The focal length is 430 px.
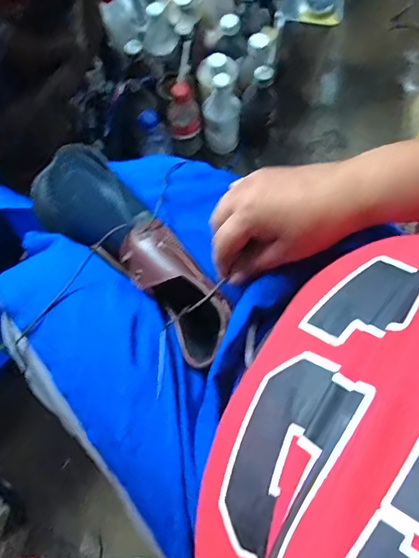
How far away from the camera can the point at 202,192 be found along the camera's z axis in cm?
41.4

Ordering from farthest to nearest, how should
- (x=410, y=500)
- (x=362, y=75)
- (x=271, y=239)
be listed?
(x=362, y=75) → (x=271, y=239) → (x=410, y=500)

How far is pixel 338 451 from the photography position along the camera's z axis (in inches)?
7.00

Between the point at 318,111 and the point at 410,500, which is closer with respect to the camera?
the point at 410,500

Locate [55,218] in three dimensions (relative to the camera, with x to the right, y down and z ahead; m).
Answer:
(-0.158, -0.063, 0.442)

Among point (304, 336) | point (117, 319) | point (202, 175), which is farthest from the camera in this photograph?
point (202, 175)

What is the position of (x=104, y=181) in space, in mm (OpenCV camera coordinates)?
(-97, -90, 395)

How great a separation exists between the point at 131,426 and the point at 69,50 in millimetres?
543

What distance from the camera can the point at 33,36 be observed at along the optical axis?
60.3 cm

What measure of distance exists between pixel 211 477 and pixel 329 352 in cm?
10.5

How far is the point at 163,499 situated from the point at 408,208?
283 millimetres

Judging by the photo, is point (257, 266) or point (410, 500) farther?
point (257, 266)

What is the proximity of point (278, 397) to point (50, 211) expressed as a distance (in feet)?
1.029

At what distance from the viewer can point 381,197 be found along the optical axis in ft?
0.985

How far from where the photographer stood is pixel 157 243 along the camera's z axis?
0.385 meters

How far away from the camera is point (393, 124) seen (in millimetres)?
965

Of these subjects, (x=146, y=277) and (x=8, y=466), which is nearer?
(x=146, y=277)

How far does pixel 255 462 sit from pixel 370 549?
0.090 meters

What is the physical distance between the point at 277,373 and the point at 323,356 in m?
0.030

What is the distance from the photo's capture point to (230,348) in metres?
0.333

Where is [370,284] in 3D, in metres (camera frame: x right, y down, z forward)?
(0.096, 0.004, 0.256)

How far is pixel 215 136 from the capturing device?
0.845 meters

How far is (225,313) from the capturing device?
352 mm
